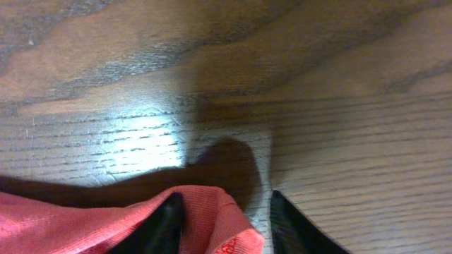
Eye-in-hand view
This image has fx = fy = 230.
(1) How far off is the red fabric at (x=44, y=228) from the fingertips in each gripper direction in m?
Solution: To bring the fingertips to the red fabric, the gripper must move 0.075 metres left, 0.008 metres down and 0.003 metres back.
